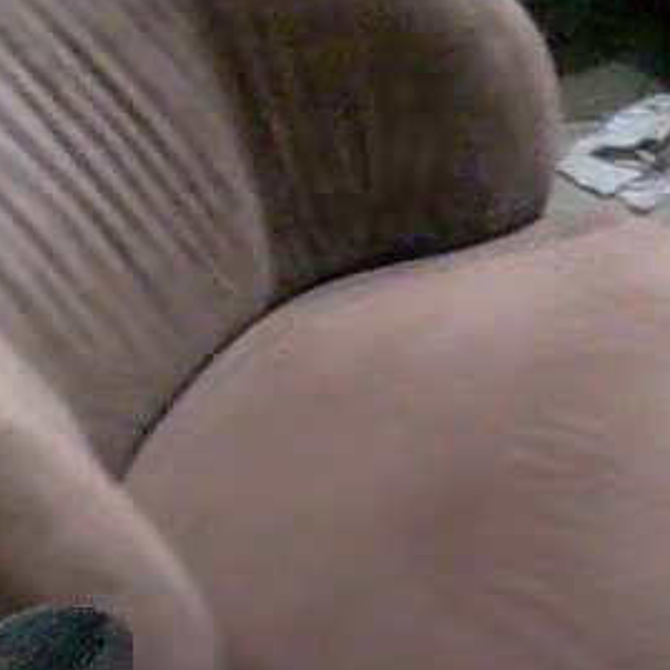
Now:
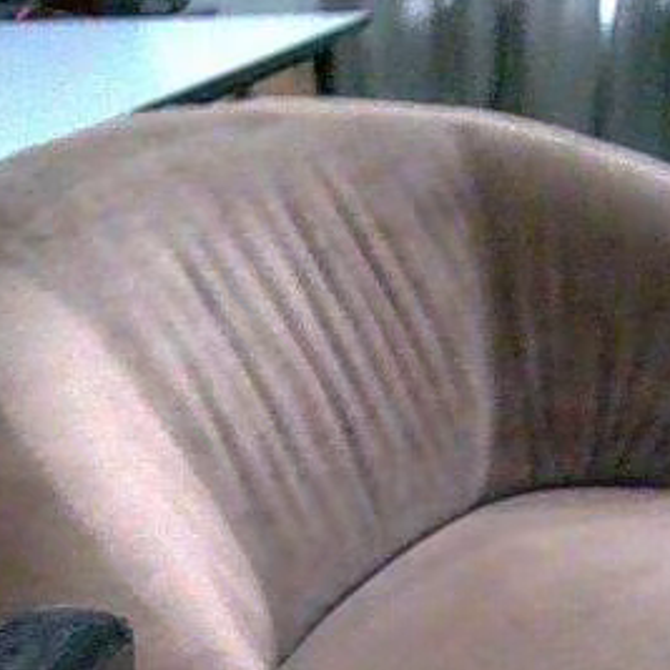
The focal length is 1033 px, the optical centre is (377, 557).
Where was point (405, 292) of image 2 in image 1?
[141, 101]
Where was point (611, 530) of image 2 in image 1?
[397, 296]
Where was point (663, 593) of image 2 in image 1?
[452, 333]
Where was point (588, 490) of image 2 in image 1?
[372, 270]
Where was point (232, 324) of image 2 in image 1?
out of view
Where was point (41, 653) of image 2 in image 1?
on the gripper
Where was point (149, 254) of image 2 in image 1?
out of view
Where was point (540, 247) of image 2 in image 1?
[264, 31]
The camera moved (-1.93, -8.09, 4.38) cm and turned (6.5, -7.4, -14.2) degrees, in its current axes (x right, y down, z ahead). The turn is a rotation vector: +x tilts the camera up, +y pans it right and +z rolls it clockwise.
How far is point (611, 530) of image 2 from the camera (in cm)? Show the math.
In image 1: (397, 296)
Lens distortion: small
Corrected for the turn = (397, 296) rotated by (-6.5, 7.4, 14.2) degrees = (577, 443)
Parallax in y = 443 − 530 = -87 px
Pixels from centre = 443 − 557 = -114 px
Depth = (focal length × move down − pixels from centre × move ahead) / parallax = (1033 × (-8.09) − (-114) × 4.38) / (-87) = (-8356.97 − (-499.32)) / (-87) = -7857.65 / (-87) = 90.3 cm
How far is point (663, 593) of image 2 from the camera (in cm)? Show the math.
In image 1: (452, 333)
Lens distortion: small
Corrected for the turn = (452, 333) rotated by (-6.5, 7.4, 14.2) degrees = (623, 491)
Parallax in y = 491 − 593 = -102 px
Pixels from centre = 491 − 557 = -66 px
Depth = (focal length × move down − pixels from centre × move ahead) / parallax = (1033 × (-8.09) − (-66) × 4.38) / (-102) = (-8356.97 − (-289.08)) / (-102) = -8067.89 / (-102) = 79.1 cm
